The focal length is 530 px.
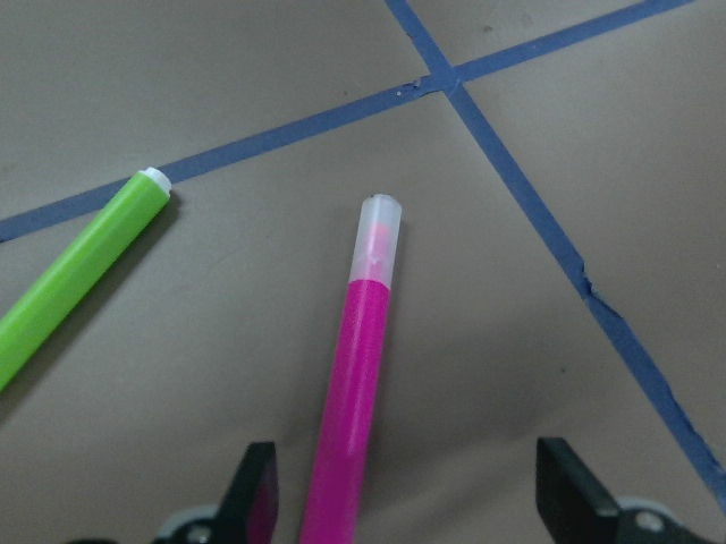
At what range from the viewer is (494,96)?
23.7 cm

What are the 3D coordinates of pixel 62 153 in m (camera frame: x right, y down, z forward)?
(-0.125, -0.049, 0.218)

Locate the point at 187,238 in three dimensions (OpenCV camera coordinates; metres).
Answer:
(-0.069, -0.013, 0.204)

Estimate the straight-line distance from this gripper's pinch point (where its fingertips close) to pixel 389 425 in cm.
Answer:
2.0

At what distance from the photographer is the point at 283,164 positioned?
0.219 m

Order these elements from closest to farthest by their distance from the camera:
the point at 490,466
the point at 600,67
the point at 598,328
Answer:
the point at 490,466 → the point at 598,328 → the point at 600,67

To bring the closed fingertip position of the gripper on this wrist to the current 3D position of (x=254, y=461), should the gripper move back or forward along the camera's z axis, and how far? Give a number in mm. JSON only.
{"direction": "back", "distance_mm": 23}

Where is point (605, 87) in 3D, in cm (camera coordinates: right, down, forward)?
(11.0, -8.4, 24.1)

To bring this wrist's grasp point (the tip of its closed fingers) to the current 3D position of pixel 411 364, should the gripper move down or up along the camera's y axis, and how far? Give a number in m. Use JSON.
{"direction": "up", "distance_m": 0.025}

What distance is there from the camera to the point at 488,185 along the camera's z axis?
21.8 cm

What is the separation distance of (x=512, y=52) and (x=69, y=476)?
0.814 feet

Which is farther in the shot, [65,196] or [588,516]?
[65,196]

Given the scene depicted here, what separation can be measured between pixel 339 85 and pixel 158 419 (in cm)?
15.7

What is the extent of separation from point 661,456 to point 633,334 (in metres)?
0.042

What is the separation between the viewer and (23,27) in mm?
246

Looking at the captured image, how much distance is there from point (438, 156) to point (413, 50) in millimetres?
60

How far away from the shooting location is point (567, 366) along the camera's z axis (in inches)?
7.43

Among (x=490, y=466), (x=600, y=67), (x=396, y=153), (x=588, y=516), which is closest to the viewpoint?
(x=588, y=516)

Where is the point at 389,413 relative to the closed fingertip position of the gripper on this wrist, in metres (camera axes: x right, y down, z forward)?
(-0.003, -0.009, 0.021)

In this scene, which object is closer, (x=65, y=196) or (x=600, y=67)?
(x=65, y=196)

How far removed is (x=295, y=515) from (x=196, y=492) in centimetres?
3.3

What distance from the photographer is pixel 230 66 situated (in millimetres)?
240

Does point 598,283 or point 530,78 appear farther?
point 530,78

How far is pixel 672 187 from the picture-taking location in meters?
0.220

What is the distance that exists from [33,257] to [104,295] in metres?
0.033

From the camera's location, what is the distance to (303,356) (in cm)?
18.8

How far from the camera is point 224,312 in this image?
0.634ft
